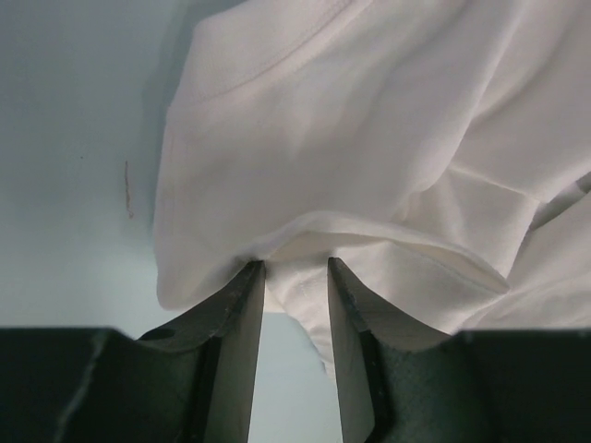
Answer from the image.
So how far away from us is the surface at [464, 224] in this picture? roughly 0.160 meters
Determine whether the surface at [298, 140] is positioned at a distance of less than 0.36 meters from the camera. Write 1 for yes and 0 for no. 1
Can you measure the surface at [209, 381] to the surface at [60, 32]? roughly 0.110 meters
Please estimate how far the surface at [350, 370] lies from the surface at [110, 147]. roughly 0.112 meters
